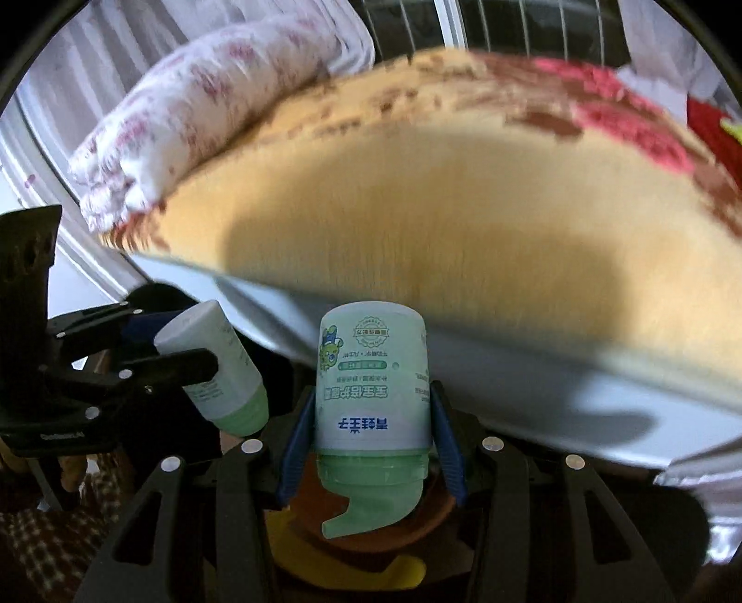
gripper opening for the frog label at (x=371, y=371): 4.1 cm
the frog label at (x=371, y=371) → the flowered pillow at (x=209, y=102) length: 49.8 cm
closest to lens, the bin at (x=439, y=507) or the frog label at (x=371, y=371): the frog label
